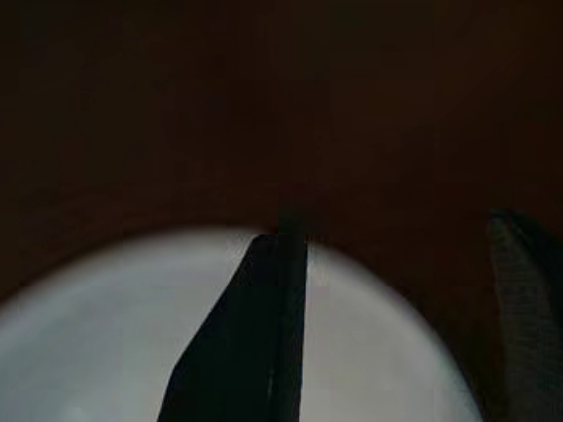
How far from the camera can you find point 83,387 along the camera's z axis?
0.628ft

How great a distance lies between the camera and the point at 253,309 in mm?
80

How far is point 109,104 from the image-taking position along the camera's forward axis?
31.3 cm

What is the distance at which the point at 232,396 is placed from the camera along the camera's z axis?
0.228 feet

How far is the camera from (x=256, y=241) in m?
0.095

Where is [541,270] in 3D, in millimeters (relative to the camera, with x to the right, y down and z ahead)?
(33, 8, 84)

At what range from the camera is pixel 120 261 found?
0.638ft

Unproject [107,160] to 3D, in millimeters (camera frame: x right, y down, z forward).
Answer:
(-73, -21, 285)

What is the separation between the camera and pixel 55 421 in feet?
0.614

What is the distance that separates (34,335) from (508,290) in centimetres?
14.0

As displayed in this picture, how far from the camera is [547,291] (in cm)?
8.1

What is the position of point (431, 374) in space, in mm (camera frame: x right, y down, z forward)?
(37, 40, 163)

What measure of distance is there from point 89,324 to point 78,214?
0.078 metres

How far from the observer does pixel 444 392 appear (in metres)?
0.161
